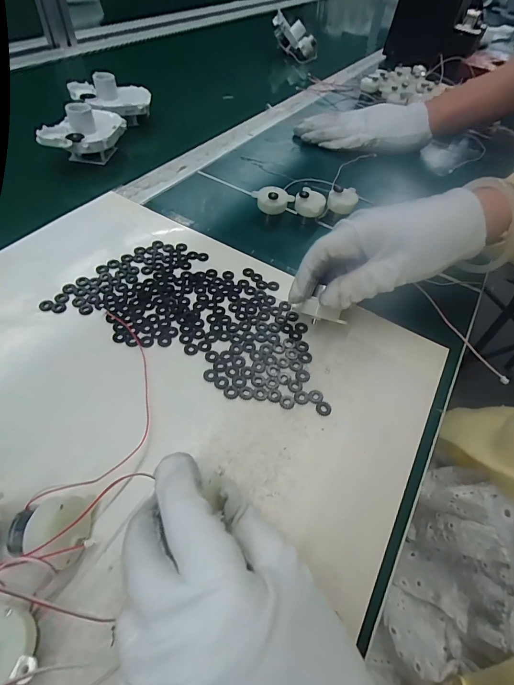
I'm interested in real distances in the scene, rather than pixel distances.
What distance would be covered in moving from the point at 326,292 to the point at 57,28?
783mm

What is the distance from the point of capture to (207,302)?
0.987ft

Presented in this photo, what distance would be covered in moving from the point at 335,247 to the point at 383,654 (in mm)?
322

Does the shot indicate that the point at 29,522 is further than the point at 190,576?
Yes

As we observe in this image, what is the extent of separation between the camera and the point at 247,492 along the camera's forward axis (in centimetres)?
21.0

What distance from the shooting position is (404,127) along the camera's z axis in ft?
1.58

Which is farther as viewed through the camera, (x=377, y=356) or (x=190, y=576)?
(x=377, y=356)

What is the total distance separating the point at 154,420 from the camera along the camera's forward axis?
0.758 feet

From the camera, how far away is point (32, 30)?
646mm

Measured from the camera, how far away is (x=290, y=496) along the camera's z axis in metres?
0.21

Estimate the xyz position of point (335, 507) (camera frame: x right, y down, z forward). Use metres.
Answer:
(0.046, 0.098, 0.206)

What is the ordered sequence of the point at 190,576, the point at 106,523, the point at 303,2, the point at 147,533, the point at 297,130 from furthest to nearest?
1. the point at 303,2
2. the point at 297,130
3. the point at 106,523
4. the point at 147,533
5. the point at 190,576

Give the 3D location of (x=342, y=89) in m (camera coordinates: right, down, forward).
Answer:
(0.157, -0.465, 0.640)

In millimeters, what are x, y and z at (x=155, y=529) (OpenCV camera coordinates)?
(-48, 89, 165)

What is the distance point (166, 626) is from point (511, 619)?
7.36 inches

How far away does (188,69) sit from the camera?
0.82m

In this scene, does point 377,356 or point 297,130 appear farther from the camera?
point 297,130

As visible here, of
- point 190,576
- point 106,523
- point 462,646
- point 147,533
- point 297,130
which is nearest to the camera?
point 190,576

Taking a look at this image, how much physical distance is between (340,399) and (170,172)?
1.113 ft

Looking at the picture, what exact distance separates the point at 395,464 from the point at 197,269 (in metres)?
0.23

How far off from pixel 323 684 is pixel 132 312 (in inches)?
9.95

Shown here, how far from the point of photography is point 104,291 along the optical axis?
0.30 m

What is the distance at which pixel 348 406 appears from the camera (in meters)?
0.25
